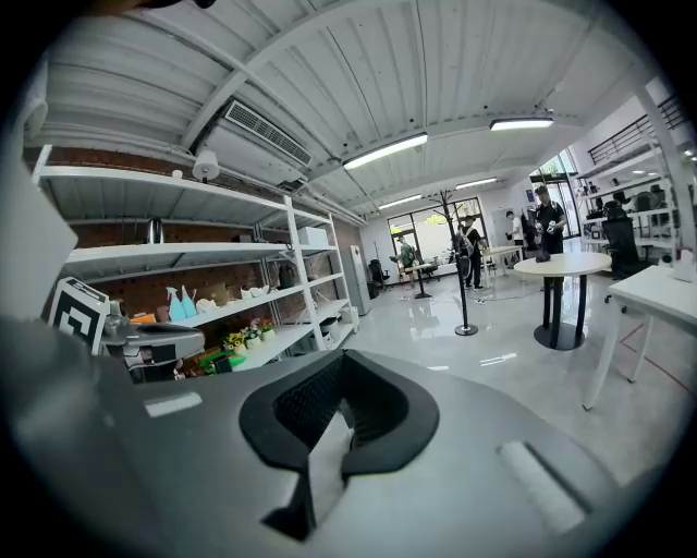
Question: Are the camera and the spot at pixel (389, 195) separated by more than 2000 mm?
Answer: yep

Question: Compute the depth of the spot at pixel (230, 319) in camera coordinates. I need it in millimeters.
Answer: 1339 mm

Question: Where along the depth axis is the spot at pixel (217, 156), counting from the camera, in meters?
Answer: 1.16 m

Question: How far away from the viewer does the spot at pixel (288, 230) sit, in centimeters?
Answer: 231 cm

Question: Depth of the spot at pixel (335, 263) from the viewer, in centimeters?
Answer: 337 cm

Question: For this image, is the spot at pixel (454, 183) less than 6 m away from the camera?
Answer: yep

